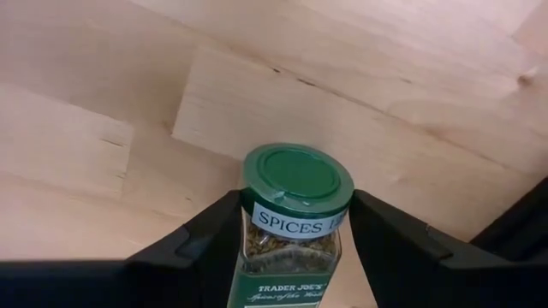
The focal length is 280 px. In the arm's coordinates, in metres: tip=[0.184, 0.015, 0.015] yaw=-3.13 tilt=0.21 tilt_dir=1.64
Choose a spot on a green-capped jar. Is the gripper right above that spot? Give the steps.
Green-capped jar: pixel (295, 214)
Where the gripper would land: (301, 201)
Gap right in the picture ≈ -0.004 m
Gap up in the picture ≈ 0.009 m (measured parallel to the ground, though from here the point appears below the landing spot)
Picture right, in the arm's axes = (cos(yaw), sin(yaw)) = (cos(-3.13), sin(-3.13)) = (-1.000, -0.012)
Picture up, in the arm's axes = (-sin(yaw), cos(yaw)) = (0.012, -1.000)
Move = gap right × picture right + gap up × picture up = -0.004 × (-1.000, -0.012) + 0.009 × (0.012, -1.000) = (0.004, -0.009) m
Goal = tip + move = (0.184, 0.015) + (0.004, -0.009) = (0.188, 0.006) m
Length of the move = √(0.004² + (-0.009)²) = 0.010 m
Lined up (within 0.02 m)? 0.010 < 0.02, so yes
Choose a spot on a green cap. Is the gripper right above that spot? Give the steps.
Green cap: pixel (298, 175)
Where the gripper would land: (301, 201)
Gap right in the picture ≈ -0.001 m
Gap up in the picture ≈ 0.010 m
Picture right, in the arm's axes = (cos(yaw), sin(yaw)) = (cos(-3.13), sin(-3.13)) = (-1.000, -0.012)
Picture up, in the arm's axes = (-sin(yaw), cos(yaw)) = (0.012, -1.000)
Move = gap right × picture right + gap up × picture up = -0.001 × (-1.000, -0.012) + 0.010 × (0.012, -1.000) = (0.001, -0.010) m
Goal = tip + move = (0.184, 0.015) + (0.001, -0.010) = (0.185, 0.005) m
Length of the move = √(0.001² + (-0.010)²) = 0.010 m
Lined up (within 0.02 m)? 0.010 < 0.02, so yes
